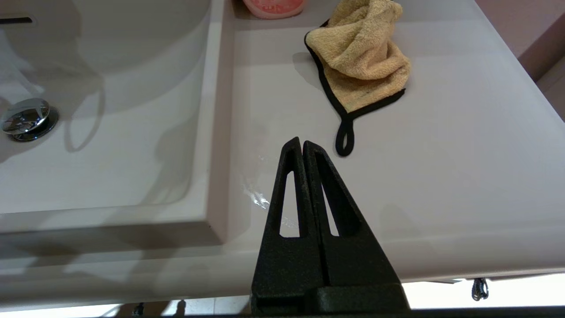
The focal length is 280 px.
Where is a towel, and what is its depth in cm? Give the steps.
Location: (362, 62)
Edge pixels: (322, 84), (408, 59)
Apparent size = sqrt((408 - 322)^2 + (84 - 59)^2) = 90 px
True size ≈ 10.3 cm
Depth = focal length * true size / apparent size = 280 * 10.3 / 90 = 32.0 cm
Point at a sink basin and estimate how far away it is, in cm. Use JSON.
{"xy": [107, 186], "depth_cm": 31.6}
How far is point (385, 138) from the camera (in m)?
0.311
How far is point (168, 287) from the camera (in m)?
0.244
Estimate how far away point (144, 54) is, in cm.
40.3
